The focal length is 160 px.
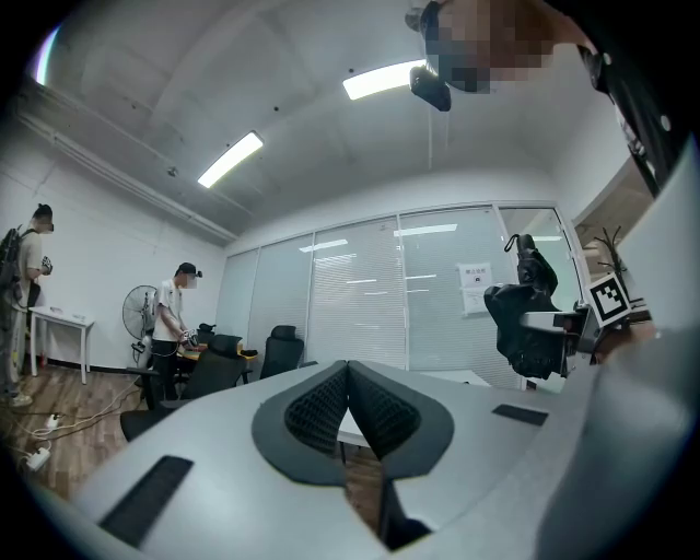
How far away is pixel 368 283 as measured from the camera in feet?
5.326

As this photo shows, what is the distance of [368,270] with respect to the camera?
165.5cm

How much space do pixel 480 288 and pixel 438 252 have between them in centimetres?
50.5

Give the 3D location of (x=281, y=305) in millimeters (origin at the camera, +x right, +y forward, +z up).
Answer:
(-802, 1942, -302)

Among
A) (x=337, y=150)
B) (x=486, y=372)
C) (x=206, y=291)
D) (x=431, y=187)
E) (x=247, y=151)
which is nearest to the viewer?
(x=486, y=372)

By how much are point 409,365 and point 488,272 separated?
3.555 ft

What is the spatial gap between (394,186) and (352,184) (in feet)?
1.840

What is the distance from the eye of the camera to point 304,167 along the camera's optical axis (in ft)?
7.391

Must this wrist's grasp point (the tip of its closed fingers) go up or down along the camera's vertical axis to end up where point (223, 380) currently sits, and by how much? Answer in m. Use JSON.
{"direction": "down", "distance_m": 0.579}

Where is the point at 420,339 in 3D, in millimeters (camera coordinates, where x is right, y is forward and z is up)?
(636, 1324, -508)

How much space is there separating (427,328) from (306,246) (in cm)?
162.2

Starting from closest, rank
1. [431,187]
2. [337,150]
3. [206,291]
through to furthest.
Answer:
[431,187] → [337,150] → [206,291]

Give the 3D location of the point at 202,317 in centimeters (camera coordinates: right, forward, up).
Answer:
(-242.6, 223.9, -61.8)

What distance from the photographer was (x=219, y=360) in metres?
0.955

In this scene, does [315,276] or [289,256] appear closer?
[315,276]

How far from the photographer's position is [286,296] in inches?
76.59

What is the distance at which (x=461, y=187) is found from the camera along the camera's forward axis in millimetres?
1463

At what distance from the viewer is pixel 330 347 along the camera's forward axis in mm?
1604

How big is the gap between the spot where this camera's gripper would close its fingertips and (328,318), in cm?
162.4

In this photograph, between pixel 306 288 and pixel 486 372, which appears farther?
pixel 306 288

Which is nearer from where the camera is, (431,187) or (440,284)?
(440,284)

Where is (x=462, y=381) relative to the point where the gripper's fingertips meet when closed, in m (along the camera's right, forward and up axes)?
(0.781, 0.791, -0.635)

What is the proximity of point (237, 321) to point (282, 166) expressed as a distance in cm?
247.6

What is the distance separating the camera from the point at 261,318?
2009mm

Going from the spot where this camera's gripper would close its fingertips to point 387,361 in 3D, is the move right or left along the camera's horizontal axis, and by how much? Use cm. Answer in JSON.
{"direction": "right", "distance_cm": 35.5}

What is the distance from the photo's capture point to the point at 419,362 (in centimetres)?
127.7

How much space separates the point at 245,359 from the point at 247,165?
2759 mm
